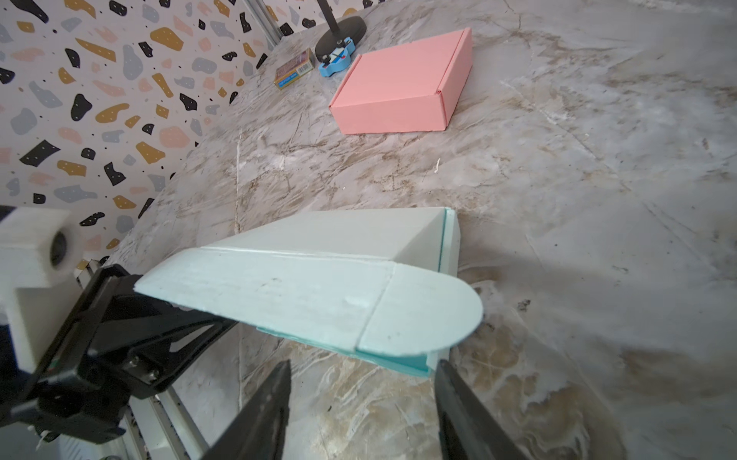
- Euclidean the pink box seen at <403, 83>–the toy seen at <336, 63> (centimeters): 23
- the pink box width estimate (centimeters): 17
